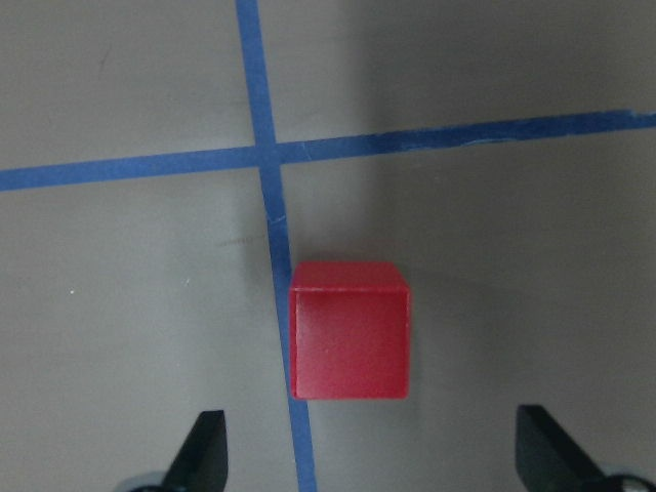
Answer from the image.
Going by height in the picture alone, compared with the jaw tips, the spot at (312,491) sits lower.
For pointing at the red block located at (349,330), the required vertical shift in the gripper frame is up.
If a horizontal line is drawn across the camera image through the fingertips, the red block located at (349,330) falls above it.
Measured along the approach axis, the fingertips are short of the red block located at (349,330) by 2.0cm.
